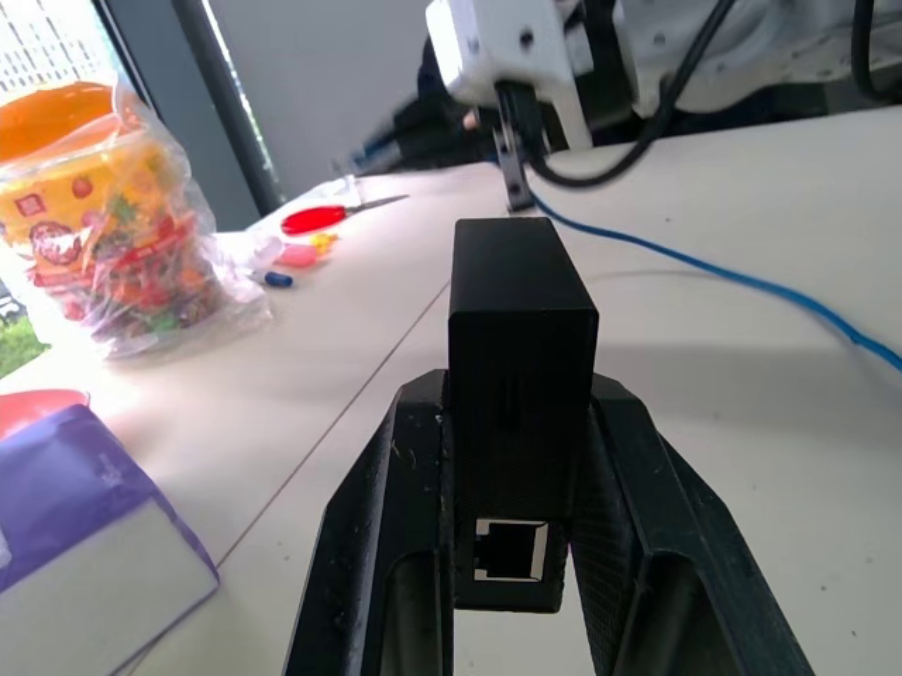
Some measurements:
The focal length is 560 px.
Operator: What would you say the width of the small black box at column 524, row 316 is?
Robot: 1.9 cm
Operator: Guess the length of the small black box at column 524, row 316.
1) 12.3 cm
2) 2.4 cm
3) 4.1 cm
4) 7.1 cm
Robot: 4)
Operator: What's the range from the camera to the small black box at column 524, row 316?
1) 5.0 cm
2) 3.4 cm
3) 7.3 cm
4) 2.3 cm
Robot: 3)
